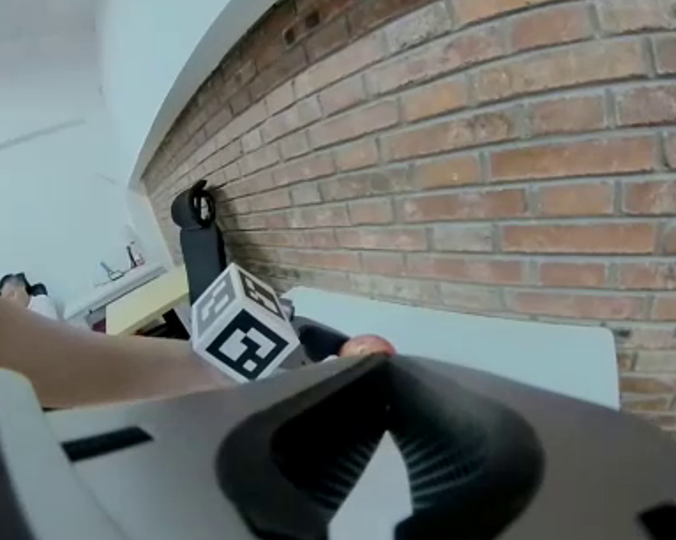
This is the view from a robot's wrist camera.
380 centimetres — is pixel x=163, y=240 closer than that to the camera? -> Yes.
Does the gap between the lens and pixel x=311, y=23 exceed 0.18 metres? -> Yes.
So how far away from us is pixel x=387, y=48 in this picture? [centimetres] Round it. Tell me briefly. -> The camera sees pixel x=387, y=48 at a depth of 33 centimetres.
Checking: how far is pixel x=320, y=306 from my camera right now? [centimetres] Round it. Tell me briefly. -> The z-distance from the camera to pixel x=320, y=306 is 70 centimetres.
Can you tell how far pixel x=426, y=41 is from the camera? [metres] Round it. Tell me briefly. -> The camera sees pixel x=426, y=41 at a depth of 0.29 metres.
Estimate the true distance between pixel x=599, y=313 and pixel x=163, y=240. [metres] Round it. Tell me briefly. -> The distance of pixel x=599, y=313 from pixel x=163, y=240 is about 2.70 metres.
